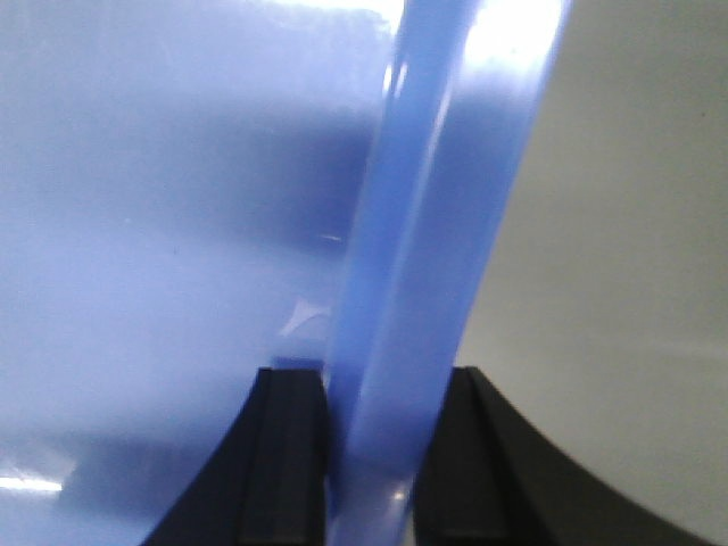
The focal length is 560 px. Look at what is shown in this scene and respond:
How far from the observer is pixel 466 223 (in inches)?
3.36

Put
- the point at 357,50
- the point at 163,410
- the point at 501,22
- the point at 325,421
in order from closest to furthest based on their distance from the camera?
the point at 501,22 < the point at 325,421 < the point at 357,50 < the point at 163,410

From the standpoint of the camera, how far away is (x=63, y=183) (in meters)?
0.135

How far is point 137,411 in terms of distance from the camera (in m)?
0.158

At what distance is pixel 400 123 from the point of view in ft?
0.396

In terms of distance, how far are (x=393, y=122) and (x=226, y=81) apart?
0.129 ft

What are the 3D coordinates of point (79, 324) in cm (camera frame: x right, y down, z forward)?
(-7.4, 1.8, 14.8)

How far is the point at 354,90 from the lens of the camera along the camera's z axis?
0.131 m

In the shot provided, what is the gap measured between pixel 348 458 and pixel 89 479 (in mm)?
111

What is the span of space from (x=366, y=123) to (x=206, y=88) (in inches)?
1.48

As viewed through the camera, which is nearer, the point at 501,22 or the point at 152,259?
the point at 501,22

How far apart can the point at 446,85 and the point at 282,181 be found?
65mm

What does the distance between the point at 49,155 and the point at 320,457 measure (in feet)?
0.316

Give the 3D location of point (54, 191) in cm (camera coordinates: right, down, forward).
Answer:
(-7.3, -1.5, 13.5)

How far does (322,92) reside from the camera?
0.131 metres

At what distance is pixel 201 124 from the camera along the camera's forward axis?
132 mm

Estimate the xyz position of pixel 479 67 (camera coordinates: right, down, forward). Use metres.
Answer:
(0.016, -0.026, 0.078)

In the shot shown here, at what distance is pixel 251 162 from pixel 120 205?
3.4cm

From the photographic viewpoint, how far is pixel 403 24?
0.125m

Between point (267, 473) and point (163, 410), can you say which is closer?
point (267, 473)

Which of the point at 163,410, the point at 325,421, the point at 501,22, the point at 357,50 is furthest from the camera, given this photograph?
the point at 163,410

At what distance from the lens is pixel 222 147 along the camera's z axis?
135 mm

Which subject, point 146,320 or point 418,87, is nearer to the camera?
point 418,87
